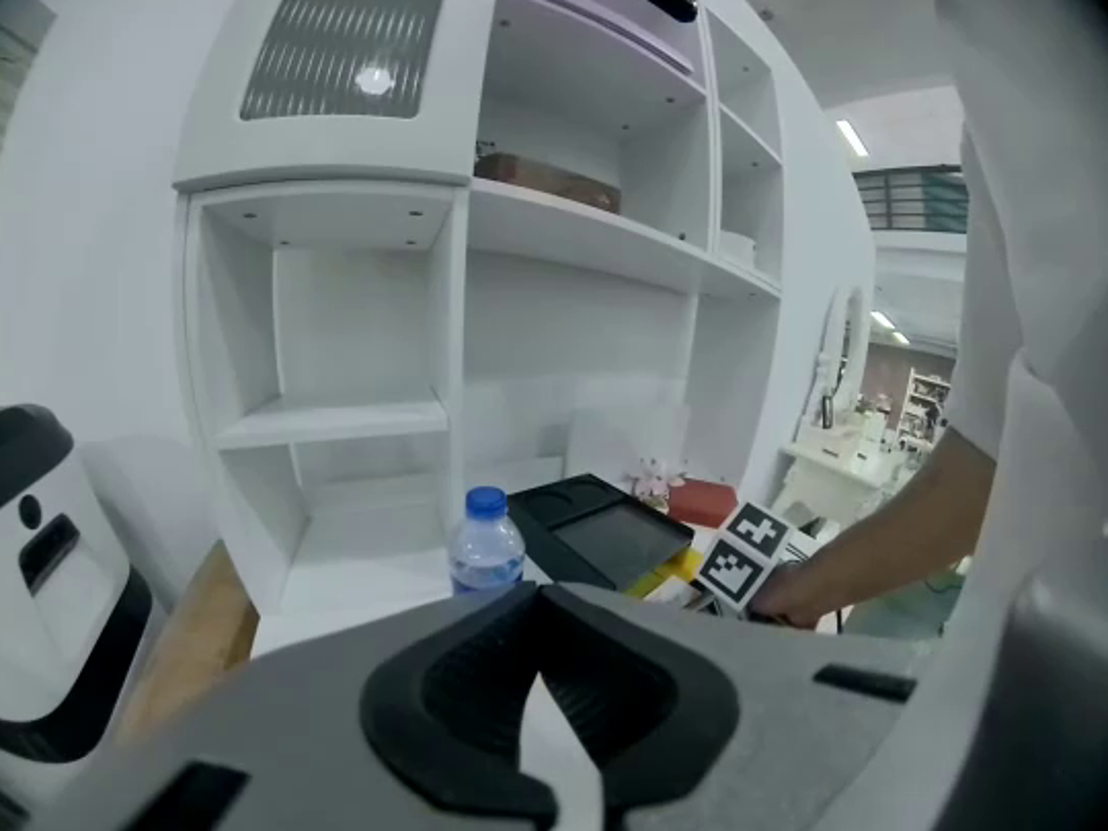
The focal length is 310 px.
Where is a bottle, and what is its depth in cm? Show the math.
Location: (483, 542)
Edges: (452, 541), (522, 541)
Span in pixels = 522 - 452 = 70 px
True span ≈ 5.5 cm
Distance from the camera = focal length · true span / span in pixels = 310 · 5.5 / 70 = 24.4 cm
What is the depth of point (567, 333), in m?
0.680
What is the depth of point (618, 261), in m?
0.542
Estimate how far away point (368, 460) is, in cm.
58.9
